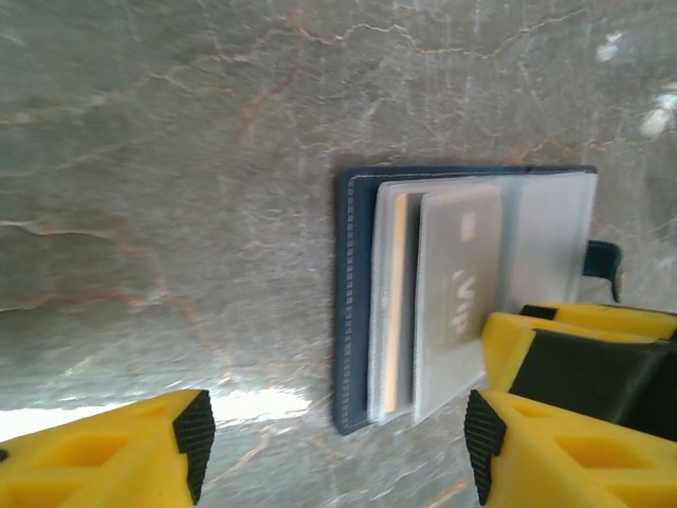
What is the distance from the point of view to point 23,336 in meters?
0.10

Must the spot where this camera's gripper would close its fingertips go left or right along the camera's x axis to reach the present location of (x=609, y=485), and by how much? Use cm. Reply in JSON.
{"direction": "right", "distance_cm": 3.7}

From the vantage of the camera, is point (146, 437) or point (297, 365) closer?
point (146, 437)

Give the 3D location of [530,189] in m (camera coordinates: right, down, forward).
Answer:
(0.089, -0.029, 0.188)

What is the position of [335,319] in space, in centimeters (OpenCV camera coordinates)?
(0.1, 2.4, 15.5)

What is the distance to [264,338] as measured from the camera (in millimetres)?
141

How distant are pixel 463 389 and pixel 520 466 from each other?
0.13 metres

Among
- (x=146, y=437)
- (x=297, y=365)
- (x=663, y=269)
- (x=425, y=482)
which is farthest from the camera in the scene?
(x=663, y=269)

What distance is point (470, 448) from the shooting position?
9.2 centimetres

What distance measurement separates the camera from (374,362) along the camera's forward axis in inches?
6.12

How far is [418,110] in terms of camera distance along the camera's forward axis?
155 mm

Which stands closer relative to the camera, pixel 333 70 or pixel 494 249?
pixel 333 70

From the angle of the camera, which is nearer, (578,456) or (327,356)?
(578,456)

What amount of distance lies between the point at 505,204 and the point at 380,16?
0.09 meters

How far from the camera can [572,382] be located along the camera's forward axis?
138 mm

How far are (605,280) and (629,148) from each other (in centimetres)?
8.1

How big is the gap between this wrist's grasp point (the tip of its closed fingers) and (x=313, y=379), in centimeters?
6.4

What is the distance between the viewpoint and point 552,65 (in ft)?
0.62

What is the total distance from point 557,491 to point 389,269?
0.322 ft

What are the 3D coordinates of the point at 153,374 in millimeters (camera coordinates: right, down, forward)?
(-54, 36, 124)

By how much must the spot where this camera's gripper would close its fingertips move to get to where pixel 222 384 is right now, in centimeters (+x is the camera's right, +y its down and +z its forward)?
(-3.8, 0.8, 4.3)

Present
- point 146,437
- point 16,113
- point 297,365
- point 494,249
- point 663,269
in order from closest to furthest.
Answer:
point 146,437
point 16,113
point 297,365
point 494,249
point 663,269

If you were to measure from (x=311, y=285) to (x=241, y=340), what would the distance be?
3.0 cm

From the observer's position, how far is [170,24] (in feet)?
0.35

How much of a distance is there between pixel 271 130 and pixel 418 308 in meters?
0.08

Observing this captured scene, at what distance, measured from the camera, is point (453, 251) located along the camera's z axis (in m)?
0.16

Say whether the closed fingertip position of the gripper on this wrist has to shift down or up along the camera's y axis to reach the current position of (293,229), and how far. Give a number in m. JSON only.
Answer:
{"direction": "up", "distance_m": 0.043}
